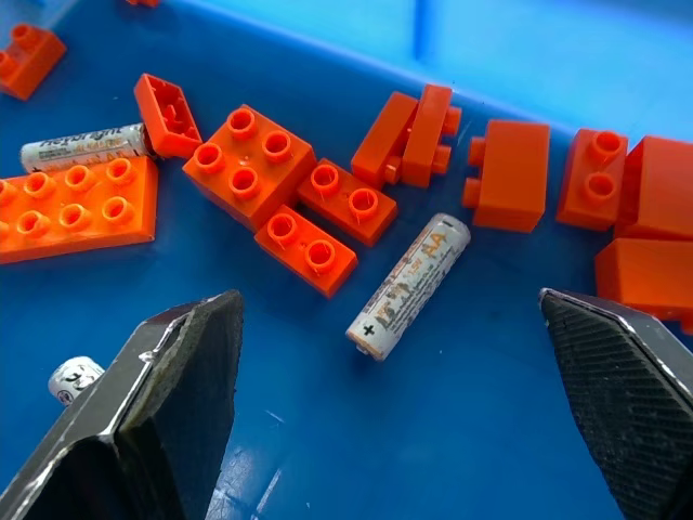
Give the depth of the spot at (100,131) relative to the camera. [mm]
157 mm
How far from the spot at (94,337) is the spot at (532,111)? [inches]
6.5 in
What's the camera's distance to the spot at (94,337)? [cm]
14.1 cm
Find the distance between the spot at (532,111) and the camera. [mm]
145 mm
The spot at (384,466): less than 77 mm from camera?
nope
